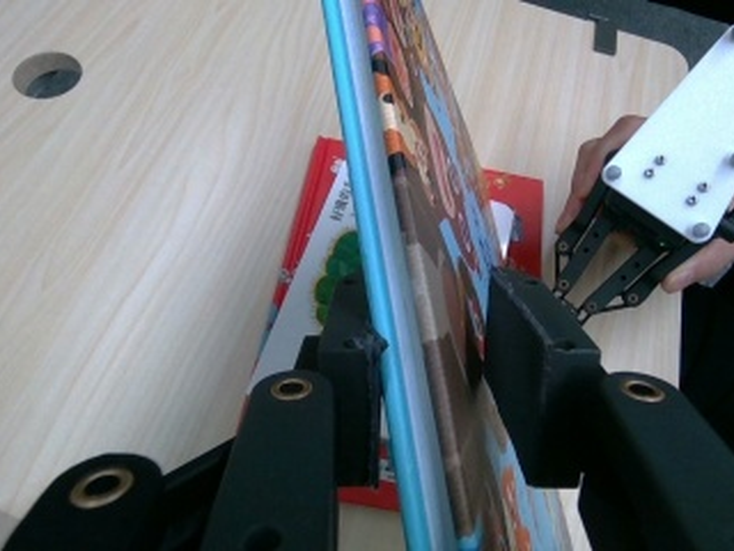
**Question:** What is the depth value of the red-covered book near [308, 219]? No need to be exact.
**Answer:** Approx. 35 centimeters

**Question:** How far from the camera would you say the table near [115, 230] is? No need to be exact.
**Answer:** Approx. 35 centimeters

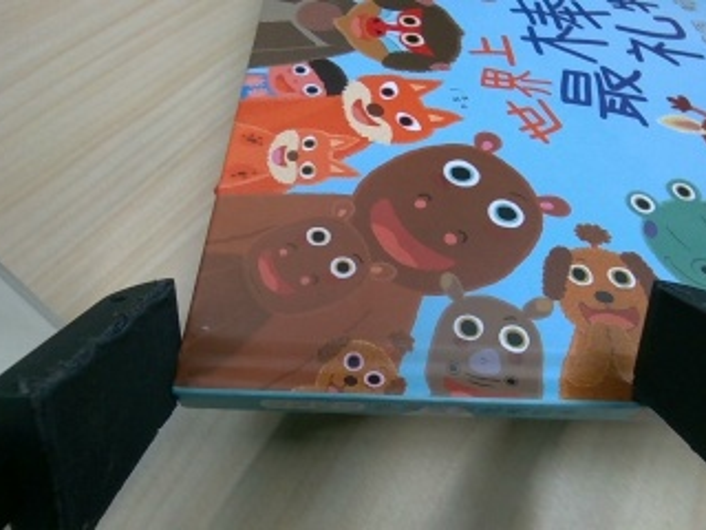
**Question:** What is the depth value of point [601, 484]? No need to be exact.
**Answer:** Approx. 12 centimeters

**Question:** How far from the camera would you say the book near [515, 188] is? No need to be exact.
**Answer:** Approx. 12 centimeters

